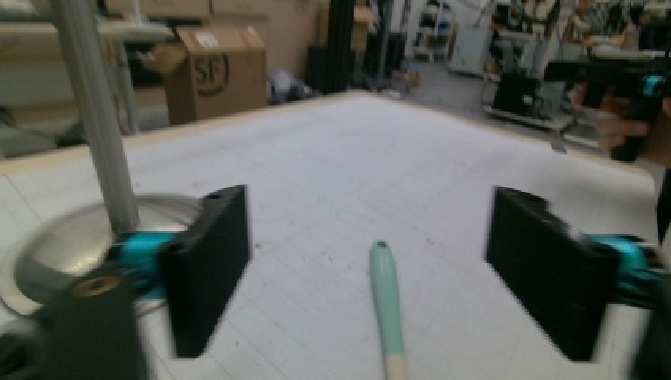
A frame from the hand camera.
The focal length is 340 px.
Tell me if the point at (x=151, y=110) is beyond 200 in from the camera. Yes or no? No.
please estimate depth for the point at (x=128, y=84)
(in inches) Around 69.5 in.
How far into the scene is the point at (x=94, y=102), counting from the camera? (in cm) Around 20.1 cm.
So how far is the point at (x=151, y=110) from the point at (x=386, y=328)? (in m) Around 2.762 m.
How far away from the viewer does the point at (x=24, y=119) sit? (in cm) Around 203.4 cm.
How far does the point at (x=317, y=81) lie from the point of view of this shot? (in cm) Around 323.7 cm.
